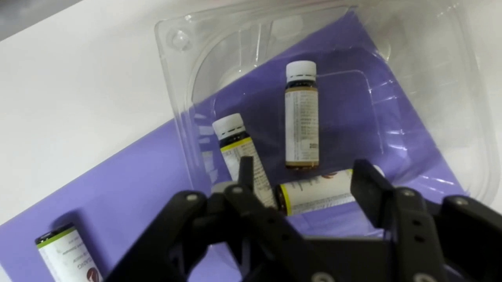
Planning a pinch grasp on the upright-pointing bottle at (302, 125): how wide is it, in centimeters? 2.4 centimeters
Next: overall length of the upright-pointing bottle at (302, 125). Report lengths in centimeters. 7.9 centimeters
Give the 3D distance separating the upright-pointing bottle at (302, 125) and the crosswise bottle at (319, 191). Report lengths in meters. 0.048 meters
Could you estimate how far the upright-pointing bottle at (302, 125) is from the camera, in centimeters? 20.2 centimeters
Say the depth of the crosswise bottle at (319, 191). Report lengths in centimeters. 20.3 centimeters
